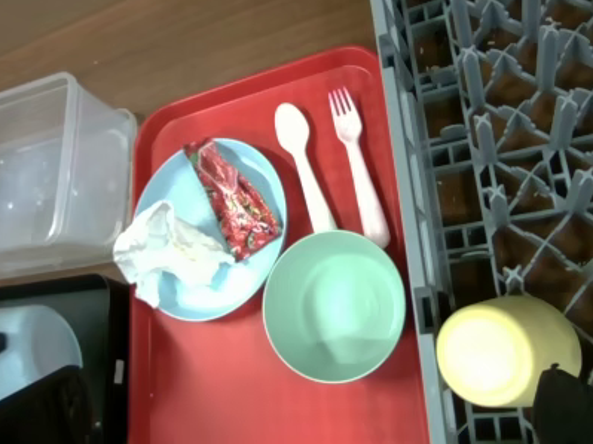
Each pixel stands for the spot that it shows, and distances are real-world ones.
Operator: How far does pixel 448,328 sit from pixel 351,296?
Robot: 6.1 inches.
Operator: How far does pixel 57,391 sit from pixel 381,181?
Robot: 14.7 inches.
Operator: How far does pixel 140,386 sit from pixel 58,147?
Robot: 13.2 inches.
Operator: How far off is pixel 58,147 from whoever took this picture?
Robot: 24.9 inches.
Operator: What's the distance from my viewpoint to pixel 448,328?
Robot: 10.7 inches.
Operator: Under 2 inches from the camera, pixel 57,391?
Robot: No.
